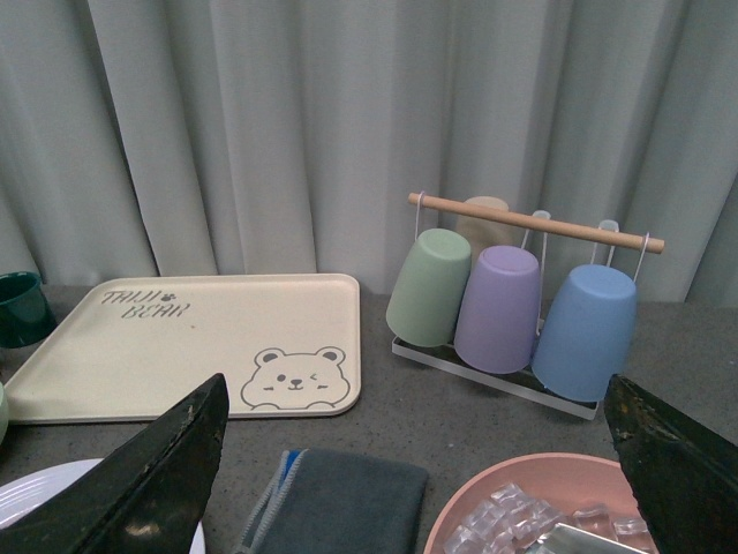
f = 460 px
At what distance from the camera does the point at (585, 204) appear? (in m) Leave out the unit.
0.607
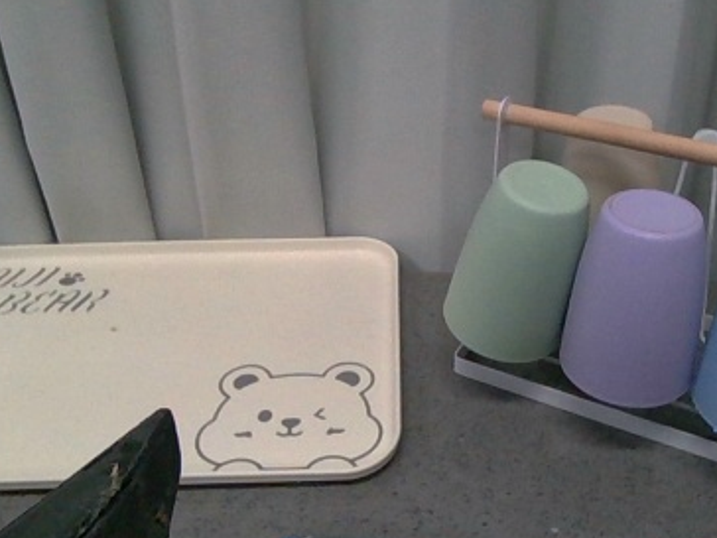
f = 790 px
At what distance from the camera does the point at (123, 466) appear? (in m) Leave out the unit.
0.088
